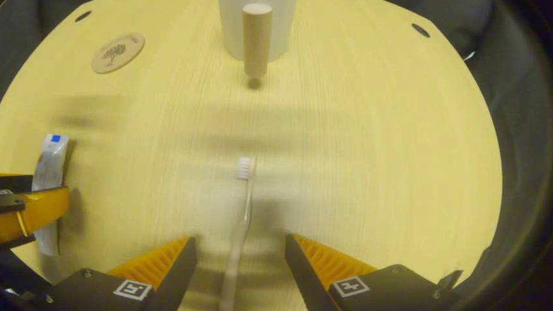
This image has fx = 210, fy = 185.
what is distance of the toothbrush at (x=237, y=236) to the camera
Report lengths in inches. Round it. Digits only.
6
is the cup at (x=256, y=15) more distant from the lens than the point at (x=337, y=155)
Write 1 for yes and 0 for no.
0
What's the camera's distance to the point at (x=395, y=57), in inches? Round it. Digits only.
10
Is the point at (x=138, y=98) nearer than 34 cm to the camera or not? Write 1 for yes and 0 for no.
1
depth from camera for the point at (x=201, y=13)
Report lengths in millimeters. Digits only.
240
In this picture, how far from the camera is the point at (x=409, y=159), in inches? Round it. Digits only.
8
